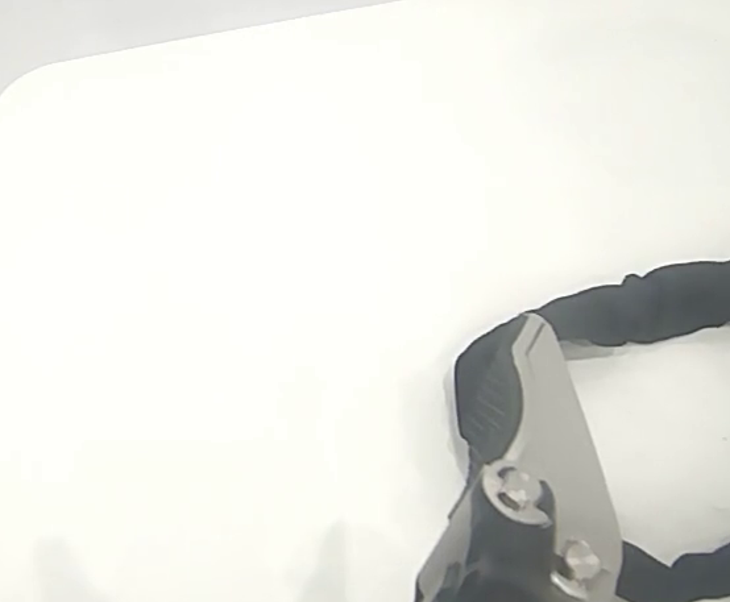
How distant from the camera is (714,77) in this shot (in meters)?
0.469

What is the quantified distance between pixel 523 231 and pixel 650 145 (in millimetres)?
106

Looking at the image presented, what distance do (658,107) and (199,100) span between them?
0.976ft

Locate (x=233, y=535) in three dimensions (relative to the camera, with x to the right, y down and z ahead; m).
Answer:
(-0.058, 0.108, 0.286)

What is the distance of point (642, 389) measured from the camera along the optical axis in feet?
1.128

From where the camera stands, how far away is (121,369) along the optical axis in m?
0.326

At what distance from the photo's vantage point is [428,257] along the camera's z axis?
0.378 m

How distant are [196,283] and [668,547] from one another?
0.255 m

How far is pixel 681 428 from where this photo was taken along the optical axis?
0.334 meters

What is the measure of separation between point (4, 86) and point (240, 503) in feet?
4.882

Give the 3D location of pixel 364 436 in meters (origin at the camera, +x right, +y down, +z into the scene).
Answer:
(-0.001, 0.066, 0.318)

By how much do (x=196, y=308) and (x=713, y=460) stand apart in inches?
10.07

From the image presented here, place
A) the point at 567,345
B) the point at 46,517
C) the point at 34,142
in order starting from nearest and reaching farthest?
the point at 46,517, the point at 567,345, the point at 34,142

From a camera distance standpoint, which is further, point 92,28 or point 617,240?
point 92,28

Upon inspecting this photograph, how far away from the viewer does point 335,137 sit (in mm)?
424

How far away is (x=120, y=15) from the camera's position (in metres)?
1.540

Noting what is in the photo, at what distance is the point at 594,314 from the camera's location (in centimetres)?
33.8

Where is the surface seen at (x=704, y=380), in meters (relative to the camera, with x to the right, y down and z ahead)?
(0.159, 0.038, 0.349)

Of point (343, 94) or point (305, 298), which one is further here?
point (343, 94)

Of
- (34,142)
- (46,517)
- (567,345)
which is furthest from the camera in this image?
(34,142)

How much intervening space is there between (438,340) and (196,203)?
168 mm

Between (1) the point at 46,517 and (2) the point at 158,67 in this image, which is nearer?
(1) the point at 46,517

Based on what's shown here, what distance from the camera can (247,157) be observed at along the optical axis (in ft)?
1.354
